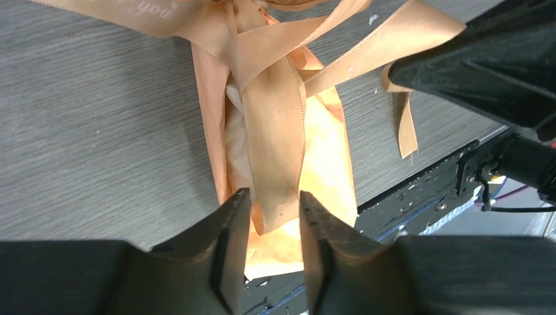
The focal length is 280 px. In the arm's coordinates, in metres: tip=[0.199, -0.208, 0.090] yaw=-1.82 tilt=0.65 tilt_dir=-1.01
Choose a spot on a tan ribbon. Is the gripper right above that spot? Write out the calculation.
Tan ribbon: at (225, 26)
Spot straight below the gripper: (271, 193)
Error right in the image ≈ -0.008 m
Error up in the image ≈ 0.080 m
Image right, in the arm's axes = (cos(yaw), sin(yaw)) = (cos(-1.82), sin(-1.82)) = (-0.247, -0.969)
Image up, in the arm's axes = (-sin(yaw), cos(yaw)) = (0.969, -0.247)
Move = error right × image right + error up × image up = -0.008 × (-0.247, -0.969) + 0.080 × (0.969, -0.247) = (0.079, -0.012) m
New position = tip + move = (0.199, -0.208) + (0.079, -0.012) = (0.278, -0.220) m
Length of the move = √(0.079² + (-0.012)²) = 0.080 m
Lined up (within 0.02 m)? 0.080 ≥ 0.02, so no
